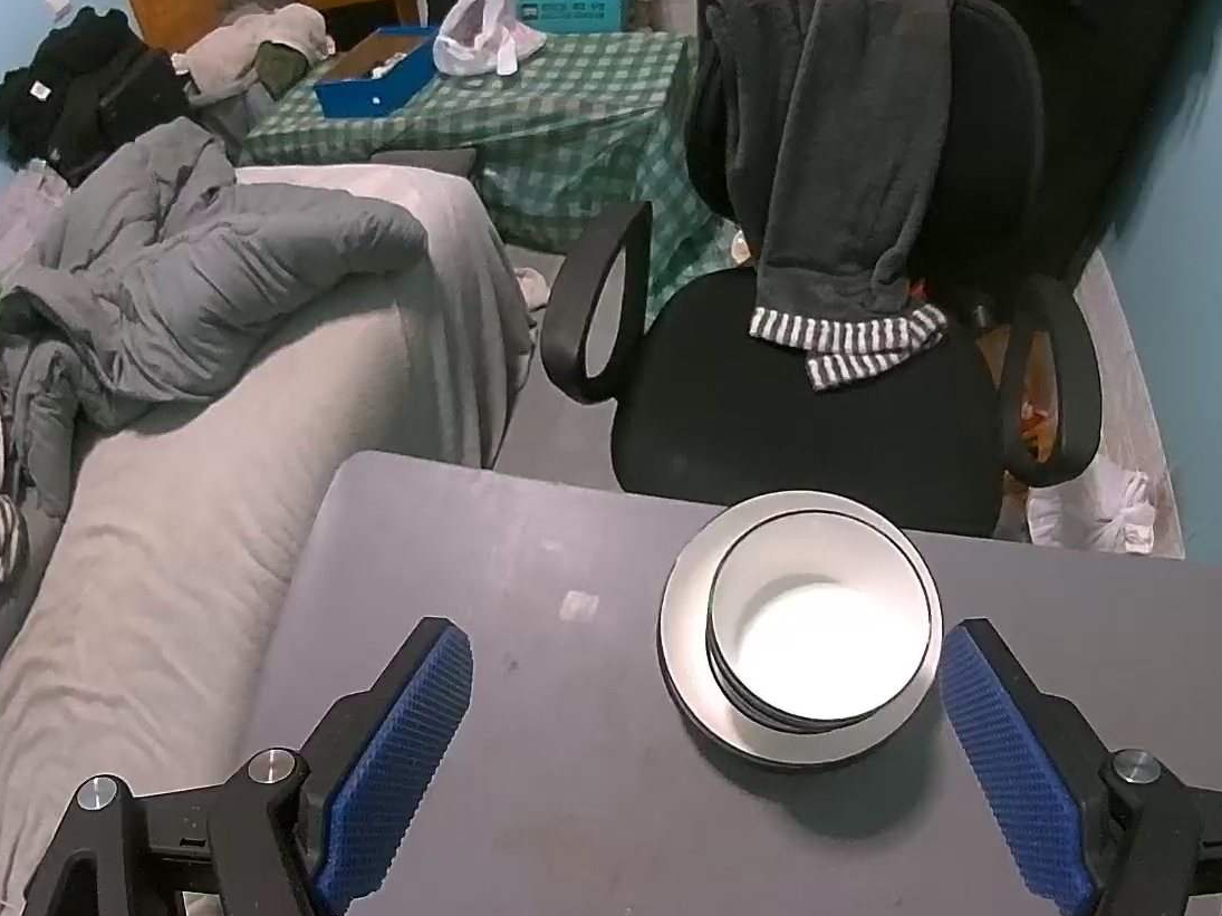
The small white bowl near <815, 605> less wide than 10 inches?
Yes
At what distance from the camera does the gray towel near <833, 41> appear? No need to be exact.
26 inches
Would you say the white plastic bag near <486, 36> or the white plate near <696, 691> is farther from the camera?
The white plastic bag
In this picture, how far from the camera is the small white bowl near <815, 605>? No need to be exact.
13 inches
